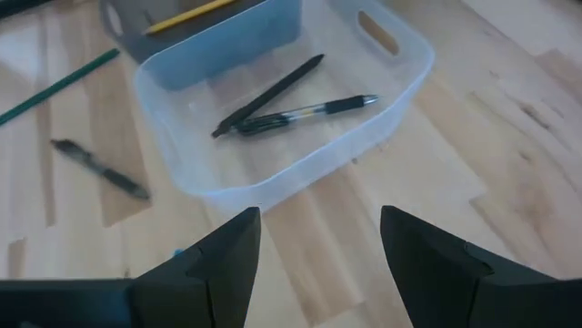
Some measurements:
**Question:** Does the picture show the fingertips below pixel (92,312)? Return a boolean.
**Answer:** False.

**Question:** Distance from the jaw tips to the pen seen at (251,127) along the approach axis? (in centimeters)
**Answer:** About 17.5 centimeters, forward only.

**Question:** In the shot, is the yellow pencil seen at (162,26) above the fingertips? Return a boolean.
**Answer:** True.

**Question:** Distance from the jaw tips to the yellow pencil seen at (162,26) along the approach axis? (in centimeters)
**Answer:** About 31.6 centimeters, forward only.

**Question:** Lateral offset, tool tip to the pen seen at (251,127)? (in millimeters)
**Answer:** Roughly 49 millimeters to the left.

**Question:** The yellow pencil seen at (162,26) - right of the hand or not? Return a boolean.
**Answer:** false

